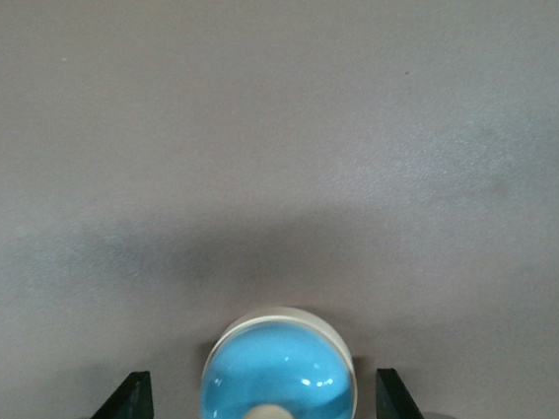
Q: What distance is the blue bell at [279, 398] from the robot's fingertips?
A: 40 millimetres.
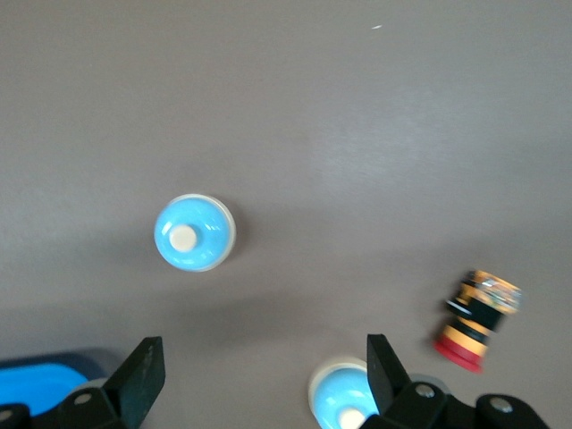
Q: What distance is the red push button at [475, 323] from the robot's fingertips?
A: 191 millimetres.
